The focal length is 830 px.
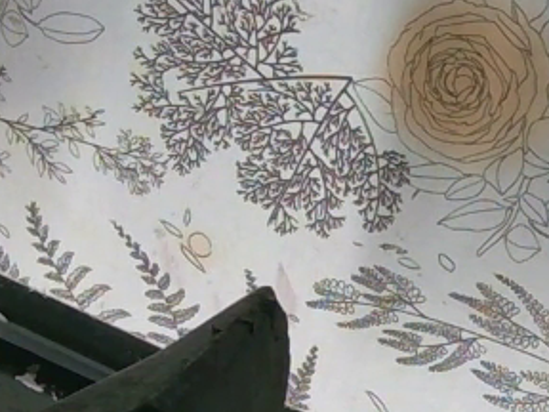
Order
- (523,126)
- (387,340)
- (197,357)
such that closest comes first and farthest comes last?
(197,357), (523,126), (387,340)

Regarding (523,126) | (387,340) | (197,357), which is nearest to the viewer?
(197,357)

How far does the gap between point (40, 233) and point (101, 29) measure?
2.68 inches

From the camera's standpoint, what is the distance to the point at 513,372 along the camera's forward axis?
0.21 metres

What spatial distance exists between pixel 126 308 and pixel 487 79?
0.13m

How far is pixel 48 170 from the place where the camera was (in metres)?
0.26

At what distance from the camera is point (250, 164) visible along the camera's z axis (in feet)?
0.74

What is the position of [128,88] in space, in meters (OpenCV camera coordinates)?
(-0.038, -0.032, 0.237)

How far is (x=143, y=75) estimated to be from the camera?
234mm

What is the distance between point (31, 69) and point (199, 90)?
53 mm

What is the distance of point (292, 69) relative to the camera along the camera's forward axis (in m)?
0.21

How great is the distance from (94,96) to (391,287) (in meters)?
0.10

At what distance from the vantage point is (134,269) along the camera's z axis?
0.838 ft

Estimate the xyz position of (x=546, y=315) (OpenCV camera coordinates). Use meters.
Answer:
(0.068, 0.028, 0.200)

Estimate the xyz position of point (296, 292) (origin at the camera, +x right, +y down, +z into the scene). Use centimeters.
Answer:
(0.7, 2.4, 23.2)

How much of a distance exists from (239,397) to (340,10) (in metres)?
0.11

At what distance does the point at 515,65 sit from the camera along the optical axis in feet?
0.61

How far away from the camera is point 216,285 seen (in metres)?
0.24

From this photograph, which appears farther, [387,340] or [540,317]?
[387,340]

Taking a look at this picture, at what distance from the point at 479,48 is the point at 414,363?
87 mm

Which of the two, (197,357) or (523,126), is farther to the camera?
(523,126)

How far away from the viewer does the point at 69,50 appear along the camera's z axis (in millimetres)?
242
